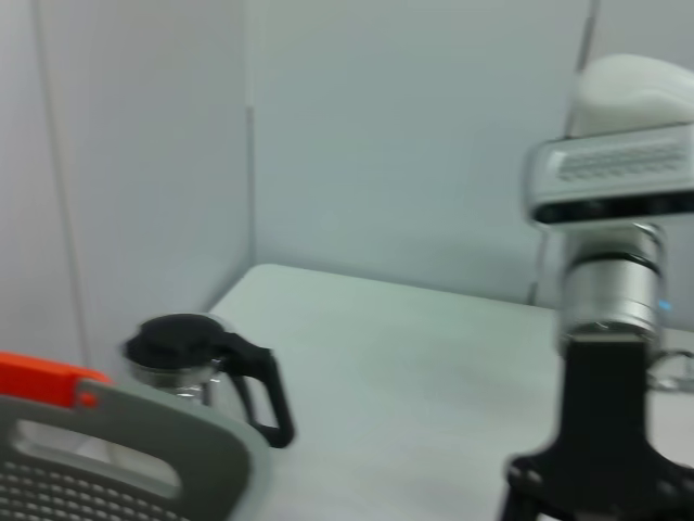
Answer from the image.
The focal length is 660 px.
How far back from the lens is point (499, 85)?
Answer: It's roughly 0.746 meters from the lens.
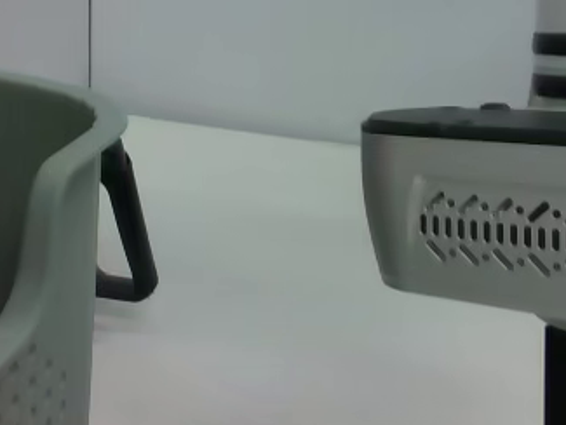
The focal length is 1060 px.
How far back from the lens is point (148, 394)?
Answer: It's roughly 0.530 meters from the lens.
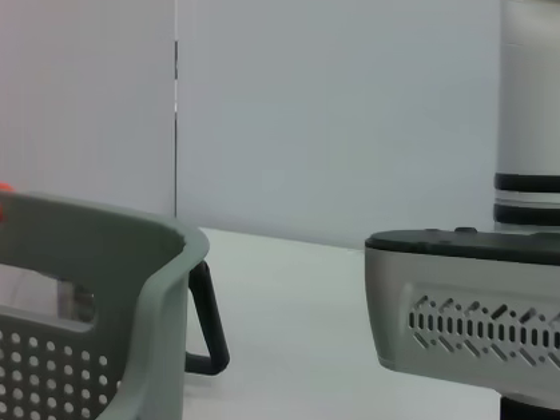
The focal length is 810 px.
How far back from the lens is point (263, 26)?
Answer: It's roughly 0.880 meters from the lens.
